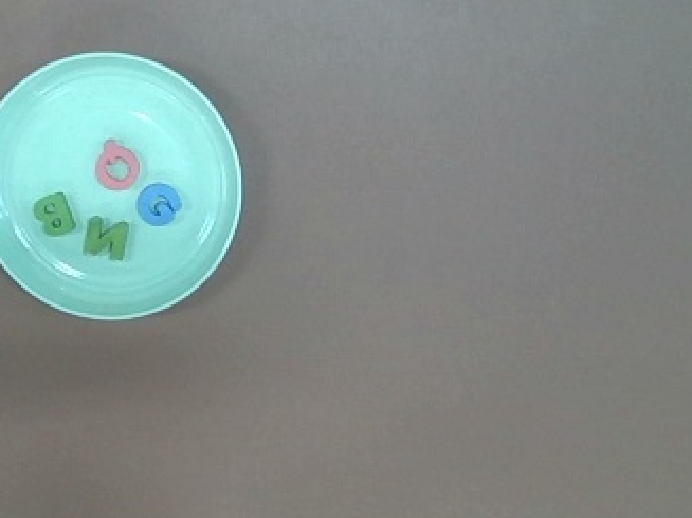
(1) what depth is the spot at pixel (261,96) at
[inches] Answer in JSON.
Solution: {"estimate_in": 24.1}
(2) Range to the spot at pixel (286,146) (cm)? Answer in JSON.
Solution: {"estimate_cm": 62.3}
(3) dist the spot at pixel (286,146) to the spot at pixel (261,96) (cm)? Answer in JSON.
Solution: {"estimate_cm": 4.2}
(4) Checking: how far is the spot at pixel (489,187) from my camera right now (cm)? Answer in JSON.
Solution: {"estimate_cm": 65.2}
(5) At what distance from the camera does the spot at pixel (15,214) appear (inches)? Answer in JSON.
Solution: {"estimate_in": 23.4}
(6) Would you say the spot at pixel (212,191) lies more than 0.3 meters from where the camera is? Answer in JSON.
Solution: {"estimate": true}
